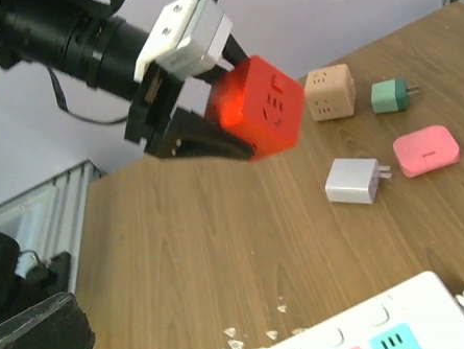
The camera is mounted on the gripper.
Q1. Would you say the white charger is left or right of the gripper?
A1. right

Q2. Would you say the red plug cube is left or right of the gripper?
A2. left

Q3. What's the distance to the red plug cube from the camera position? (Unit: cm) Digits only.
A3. 30.9

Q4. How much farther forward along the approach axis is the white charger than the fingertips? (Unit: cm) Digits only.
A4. 33.6

